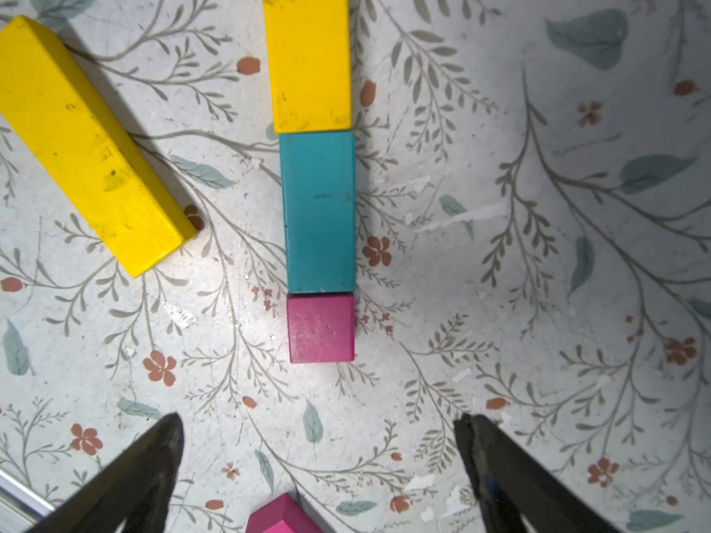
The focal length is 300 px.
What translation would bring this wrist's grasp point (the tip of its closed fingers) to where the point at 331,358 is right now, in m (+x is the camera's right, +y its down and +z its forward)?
(-0.003, -0.011, 0.039)

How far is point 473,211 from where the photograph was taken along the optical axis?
13.9cm

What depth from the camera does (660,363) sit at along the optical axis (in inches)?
6.62

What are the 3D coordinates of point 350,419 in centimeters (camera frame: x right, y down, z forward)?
(-0.4, 7.7, 16.2)

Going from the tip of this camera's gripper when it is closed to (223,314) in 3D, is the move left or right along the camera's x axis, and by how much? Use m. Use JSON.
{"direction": "left", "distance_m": 0.057}

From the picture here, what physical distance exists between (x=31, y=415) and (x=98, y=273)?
0.089 m

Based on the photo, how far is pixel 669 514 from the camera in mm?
195

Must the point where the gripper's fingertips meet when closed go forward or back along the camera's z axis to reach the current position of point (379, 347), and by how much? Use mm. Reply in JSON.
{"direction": "forward", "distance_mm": 57}

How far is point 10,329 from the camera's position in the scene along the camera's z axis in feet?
0.437

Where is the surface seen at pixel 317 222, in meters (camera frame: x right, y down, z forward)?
(-0.016, -0.017, 0.119)

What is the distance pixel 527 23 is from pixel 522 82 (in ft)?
0.064

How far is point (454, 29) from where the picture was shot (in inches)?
4.74

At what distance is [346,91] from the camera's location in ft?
0.354

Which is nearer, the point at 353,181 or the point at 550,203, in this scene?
the point at 353,181

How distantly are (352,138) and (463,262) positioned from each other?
7.4 centimetres

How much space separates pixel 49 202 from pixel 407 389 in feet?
0.619

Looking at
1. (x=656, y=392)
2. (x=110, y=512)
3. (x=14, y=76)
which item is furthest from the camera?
(x=656, y=392)

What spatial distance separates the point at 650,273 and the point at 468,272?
0.087 metres

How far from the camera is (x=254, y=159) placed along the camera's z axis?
0.125 metres

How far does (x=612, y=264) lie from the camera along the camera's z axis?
0.152 m

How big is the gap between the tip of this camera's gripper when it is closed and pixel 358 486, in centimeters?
10.4

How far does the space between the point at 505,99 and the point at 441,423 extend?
14.9 cm

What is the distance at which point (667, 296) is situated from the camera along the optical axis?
0.159 metres

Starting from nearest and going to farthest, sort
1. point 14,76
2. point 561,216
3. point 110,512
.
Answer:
point 110,512 → point 14,76 → point 561,216

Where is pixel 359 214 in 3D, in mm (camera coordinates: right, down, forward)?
(1, -22, 135)

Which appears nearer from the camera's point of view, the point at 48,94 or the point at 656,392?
the point at 48,94

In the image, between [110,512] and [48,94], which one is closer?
[110,512]
